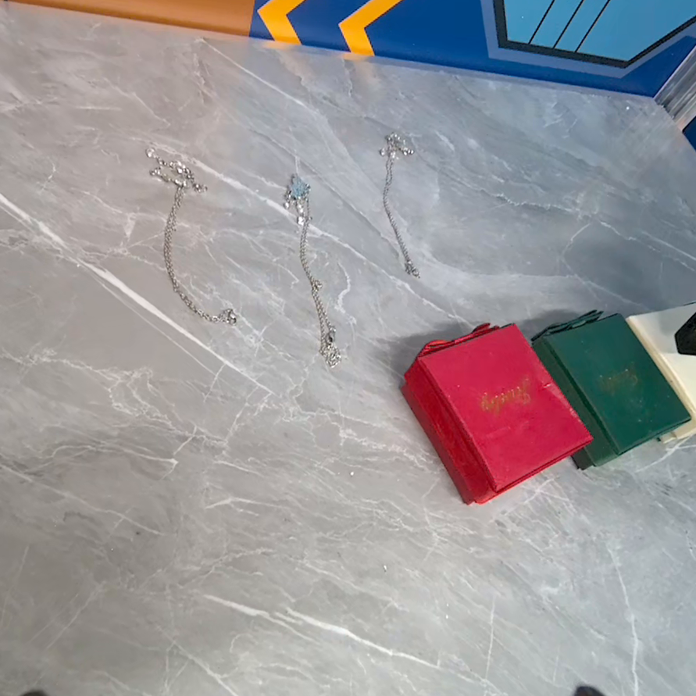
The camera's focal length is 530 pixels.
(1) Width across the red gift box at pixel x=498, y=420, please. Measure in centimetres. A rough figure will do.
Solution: ~9 cm.
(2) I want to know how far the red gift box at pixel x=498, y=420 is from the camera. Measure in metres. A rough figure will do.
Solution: ~0.31 m.
